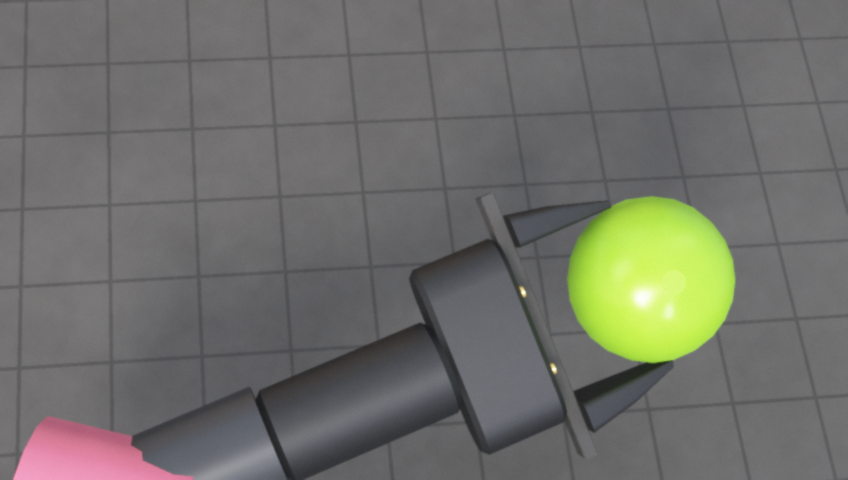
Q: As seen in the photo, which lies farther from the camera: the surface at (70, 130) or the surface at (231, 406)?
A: surface at (70, 130)
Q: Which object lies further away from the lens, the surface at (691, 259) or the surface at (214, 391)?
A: surface at (214, 391)
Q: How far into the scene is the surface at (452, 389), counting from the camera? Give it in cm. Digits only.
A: 57.1
